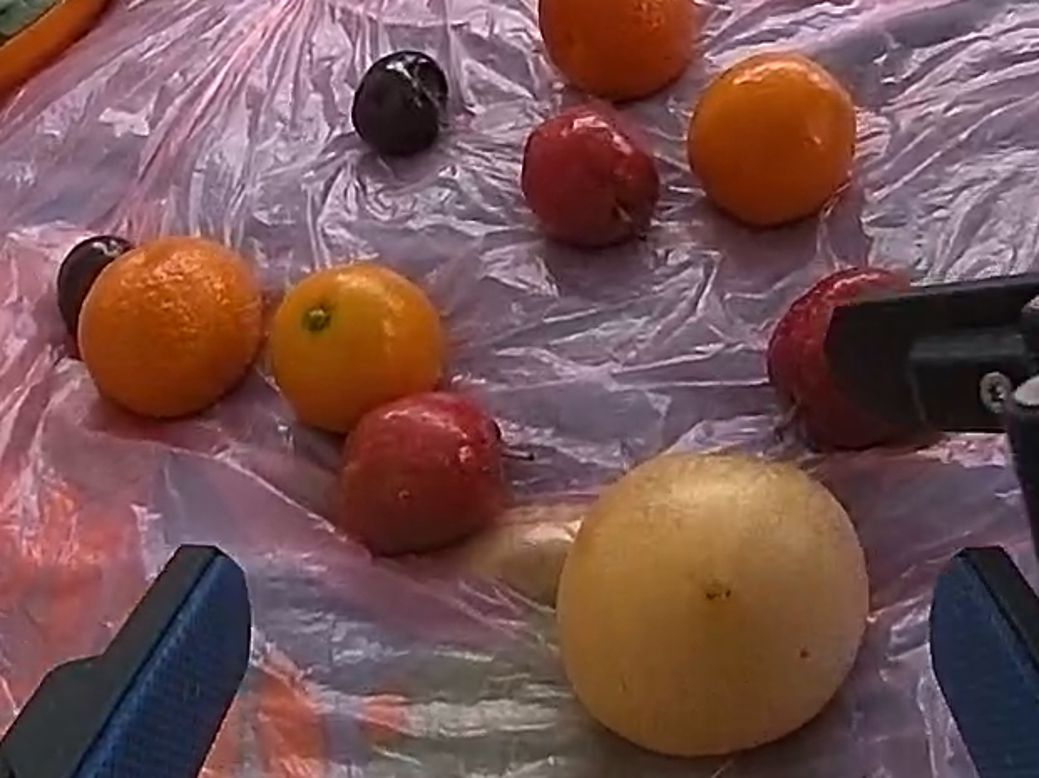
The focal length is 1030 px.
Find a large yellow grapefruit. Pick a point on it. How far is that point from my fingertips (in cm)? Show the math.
Where the fingertips would meet: at (578, 553), depth ~ 13.1 cm
Large yellow grapefruit: at (715, 604), depth ~ 14.4 cm
Forward = object depth - fingertip depth = 14.4 - 13.1 = 1.3 cm
Right of the fingertips ~ 2.0 cm
Down from the fingertips ~ 1.2 cm
Distance = sqrt(forward**2 + right**2 + down**2) = sqrt(1.3**2 + 2.0**2 + 1.2**2) = 2.7 cm
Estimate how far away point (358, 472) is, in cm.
18.8
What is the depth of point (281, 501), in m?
0.198
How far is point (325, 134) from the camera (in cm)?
29.5
